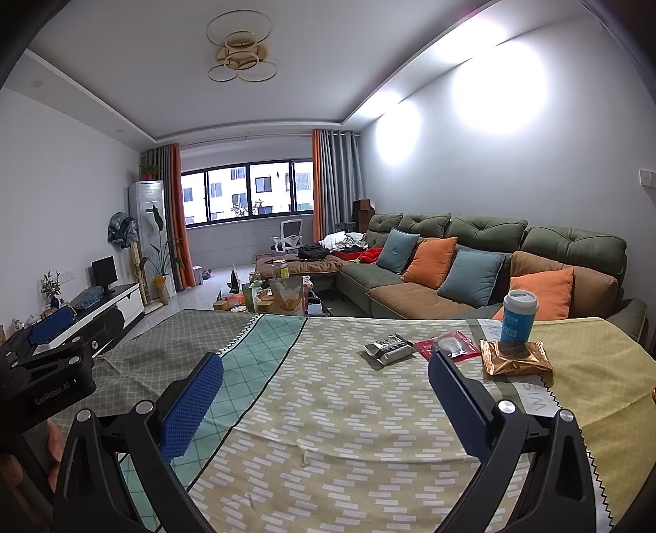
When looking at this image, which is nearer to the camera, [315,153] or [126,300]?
[126,300]

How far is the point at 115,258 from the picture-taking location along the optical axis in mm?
2272

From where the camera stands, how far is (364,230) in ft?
11.377

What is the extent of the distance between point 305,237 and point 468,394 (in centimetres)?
442.3

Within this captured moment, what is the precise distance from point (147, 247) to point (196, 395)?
3554 mm

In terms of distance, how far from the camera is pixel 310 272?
7.902 feet

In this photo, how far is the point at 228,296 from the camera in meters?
1.555

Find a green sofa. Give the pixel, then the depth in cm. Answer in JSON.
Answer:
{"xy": [486, 233], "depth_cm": 137.1}

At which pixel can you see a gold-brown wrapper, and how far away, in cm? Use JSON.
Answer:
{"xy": [515, 358], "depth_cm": 23.9}

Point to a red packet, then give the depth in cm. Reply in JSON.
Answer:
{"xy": [451, 343], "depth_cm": 31.8}

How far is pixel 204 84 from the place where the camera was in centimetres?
166.8

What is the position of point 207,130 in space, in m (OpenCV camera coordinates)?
(-1.618, -2.106, 2.745)

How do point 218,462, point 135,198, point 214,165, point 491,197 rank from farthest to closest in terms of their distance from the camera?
point 214,165 > point 135,198 > point 491,197 > point 218,462

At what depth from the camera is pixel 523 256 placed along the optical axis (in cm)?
105.9

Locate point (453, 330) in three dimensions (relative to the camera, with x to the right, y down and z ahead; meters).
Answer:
(0.200, 0.075, 0.351)

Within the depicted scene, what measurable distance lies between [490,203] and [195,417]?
6.874ft

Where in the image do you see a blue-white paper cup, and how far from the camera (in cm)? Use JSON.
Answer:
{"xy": [519, 316], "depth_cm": 26.8}

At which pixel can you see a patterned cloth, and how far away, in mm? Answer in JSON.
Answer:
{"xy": [328, 390], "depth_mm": 260}

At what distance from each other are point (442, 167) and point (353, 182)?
1.880 meters

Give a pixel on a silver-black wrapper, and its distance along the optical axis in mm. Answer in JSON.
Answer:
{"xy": [388, 347], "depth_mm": 319}

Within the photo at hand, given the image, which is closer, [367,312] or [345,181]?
[367,312]

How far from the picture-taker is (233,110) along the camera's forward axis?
2425mm

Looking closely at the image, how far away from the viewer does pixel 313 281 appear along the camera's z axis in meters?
2.470
